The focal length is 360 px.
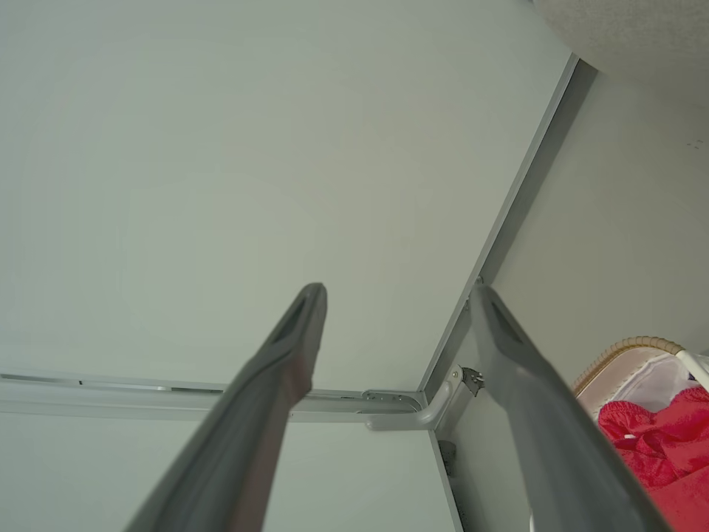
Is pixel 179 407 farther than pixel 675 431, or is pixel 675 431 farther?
pixel 179 407

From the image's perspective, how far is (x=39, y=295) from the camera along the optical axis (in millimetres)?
752

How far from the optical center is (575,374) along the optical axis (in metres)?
0.583

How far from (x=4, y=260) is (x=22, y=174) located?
0.630 ft

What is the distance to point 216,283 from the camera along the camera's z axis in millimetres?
779

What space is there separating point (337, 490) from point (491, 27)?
0.905 m

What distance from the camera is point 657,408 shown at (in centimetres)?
37.9

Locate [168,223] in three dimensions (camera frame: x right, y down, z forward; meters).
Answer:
(-0.342, -0.078, 0.696)

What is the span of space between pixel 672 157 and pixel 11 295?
3.848ft

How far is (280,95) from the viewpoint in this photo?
601 mm

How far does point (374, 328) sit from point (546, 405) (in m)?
0.834

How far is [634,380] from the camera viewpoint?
384 millimetres

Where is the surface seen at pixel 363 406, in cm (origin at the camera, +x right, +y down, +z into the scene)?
(2.7, 37.9, 97.8)

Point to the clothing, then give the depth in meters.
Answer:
(696, 465), 0.289 meters

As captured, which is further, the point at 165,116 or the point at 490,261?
the point at 490,261

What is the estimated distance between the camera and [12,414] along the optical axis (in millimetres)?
767

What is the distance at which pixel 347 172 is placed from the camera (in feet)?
2.224

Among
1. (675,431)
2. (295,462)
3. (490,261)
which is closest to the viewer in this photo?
(675,431)
